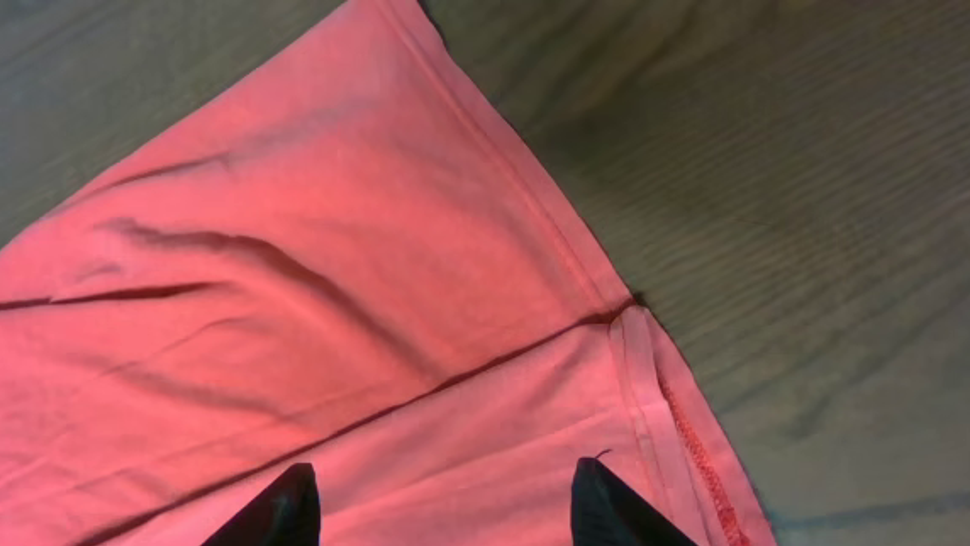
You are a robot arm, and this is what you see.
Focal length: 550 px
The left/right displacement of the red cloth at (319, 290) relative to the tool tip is 6.7 cm to the left.
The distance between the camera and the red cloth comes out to 30.0 cm.
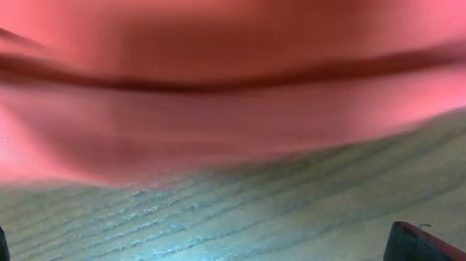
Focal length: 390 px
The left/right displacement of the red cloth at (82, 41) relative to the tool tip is 5.2 cm to the left.
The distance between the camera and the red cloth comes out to 17.7 cm.
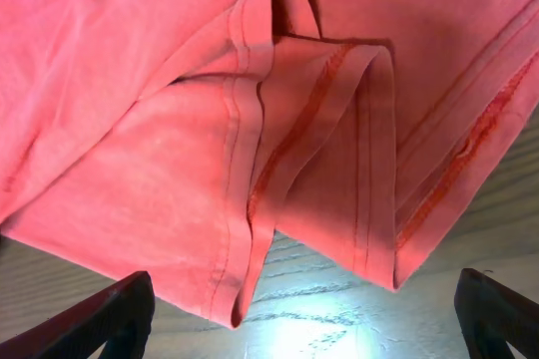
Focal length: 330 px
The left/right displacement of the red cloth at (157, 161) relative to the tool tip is 8.4 cm to the left.
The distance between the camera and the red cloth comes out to 18.7 cm.
